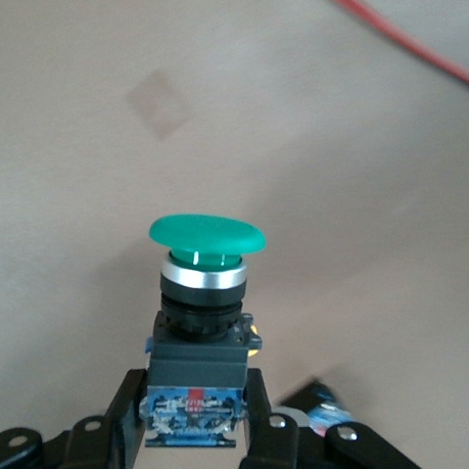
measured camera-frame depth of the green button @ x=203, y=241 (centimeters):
12.8
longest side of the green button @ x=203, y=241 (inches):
1.5
